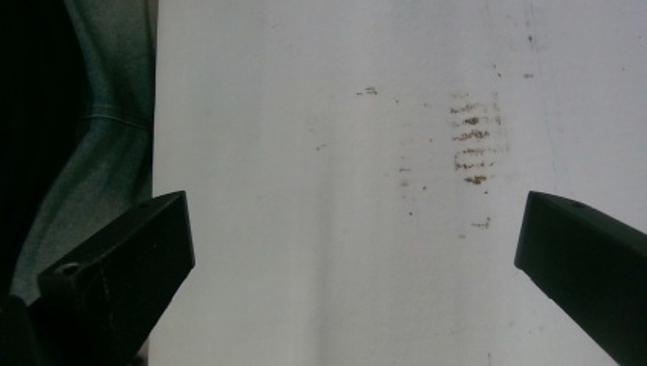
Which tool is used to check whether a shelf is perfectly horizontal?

A spirit level.

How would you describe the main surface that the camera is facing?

A plain, pale surface with some marks.

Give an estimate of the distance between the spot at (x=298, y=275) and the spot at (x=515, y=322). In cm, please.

About 15.9 cm.

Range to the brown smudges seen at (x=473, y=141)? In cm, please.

25.0 cm, roughly.

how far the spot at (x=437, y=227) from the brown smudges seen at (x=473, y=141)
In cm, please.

It comes to 7.2 cm.

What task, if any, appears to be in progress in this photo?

No clear task; the gripper is open and empty.

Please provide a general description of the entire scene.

Two dark gripper fingers extend into view from the lower left and the right, with nothing held between them. Behind them is a pale surface bearing dark brown marks, some of which form a column of short horizontal streaks. At the left edge, blue denim-like fabric is visible beside a very dark area.

